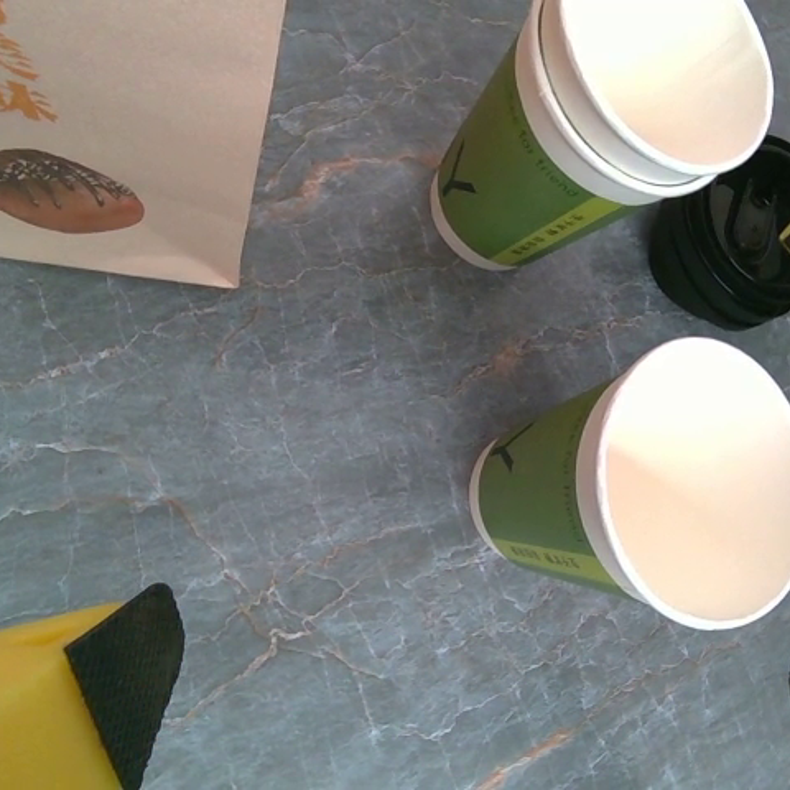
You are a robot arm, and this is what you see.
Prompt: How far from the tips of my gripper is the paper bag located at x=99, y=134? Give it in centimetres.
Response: The paper bag located at x=99, y=134 is 14.8 centimeters away.

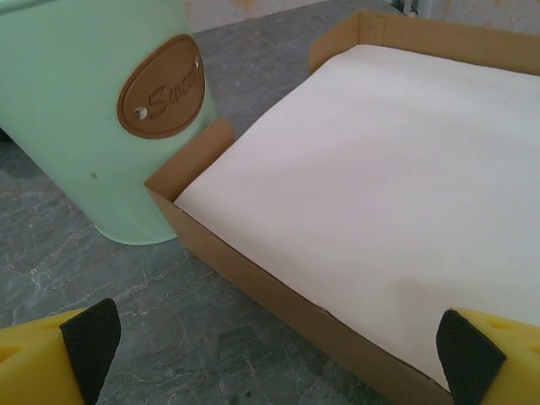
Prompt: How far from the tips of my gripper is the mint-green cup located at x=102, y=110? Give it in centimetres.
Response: The mint-green cup located at x=102, y=110 is 10.7 centimeters away.

